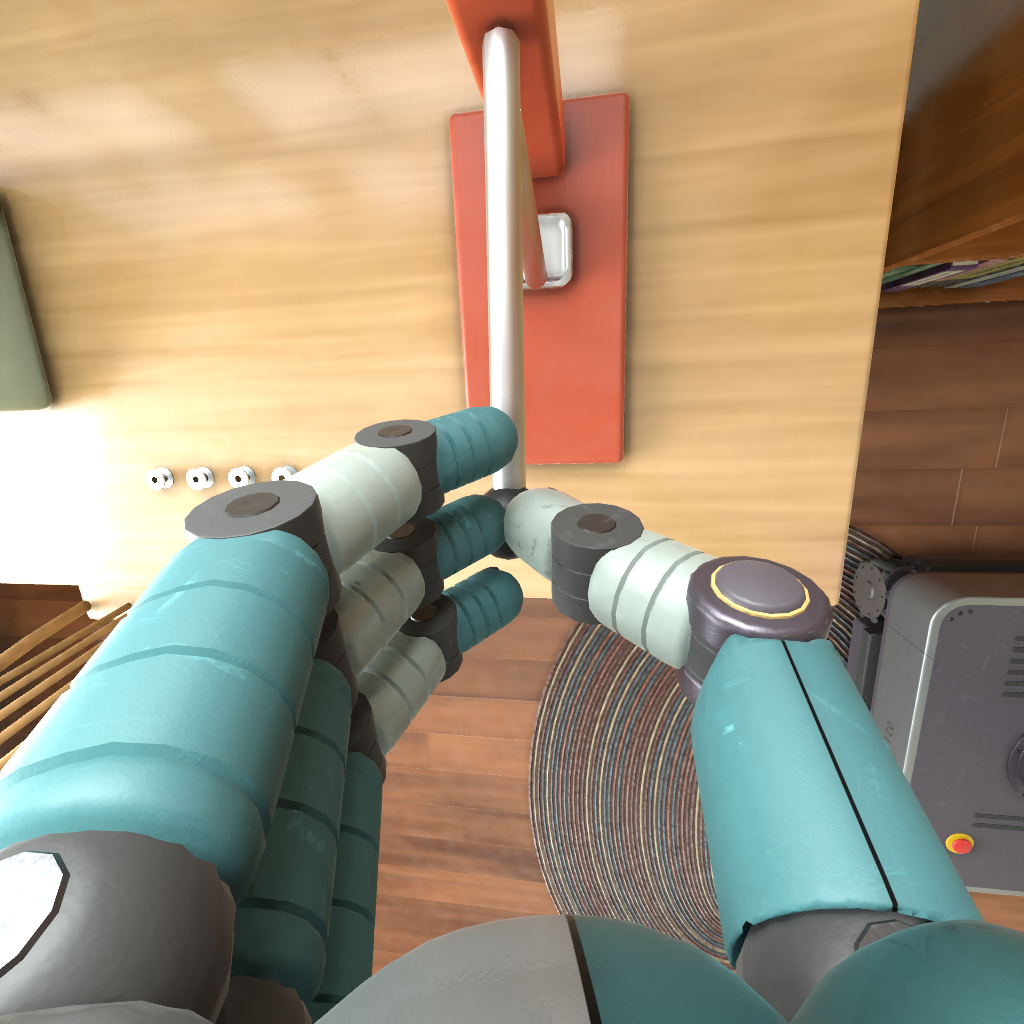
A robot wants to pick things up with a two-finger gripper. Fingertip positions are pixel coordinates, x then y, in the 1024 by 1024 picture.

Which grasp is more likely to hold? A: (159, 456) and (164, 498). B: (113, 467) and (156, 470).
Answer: A

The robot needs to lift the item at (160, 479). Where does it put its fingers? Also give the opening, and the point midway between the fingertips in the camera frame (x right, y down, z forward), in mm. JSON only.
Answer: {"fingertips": [[155, 457], [170, 497]], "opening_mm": 41, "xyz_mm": [-345, -34, 486]}

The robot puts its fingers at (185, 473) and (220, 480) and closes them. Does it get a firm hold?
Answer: Yes

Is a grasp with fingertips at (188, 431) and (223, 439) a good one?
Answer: No

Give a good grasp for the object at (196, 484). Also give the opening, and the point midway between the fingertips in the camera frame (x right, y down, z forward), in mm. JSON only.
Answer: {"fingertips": [[199, 457], [206, 496]], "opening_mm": 40, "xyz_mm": [-302, -34, 479]}

